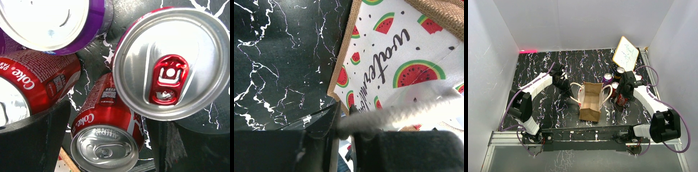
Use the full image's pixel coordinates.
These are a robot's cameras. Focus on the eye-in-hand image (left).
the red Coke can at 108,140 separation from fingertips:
5.5 cm
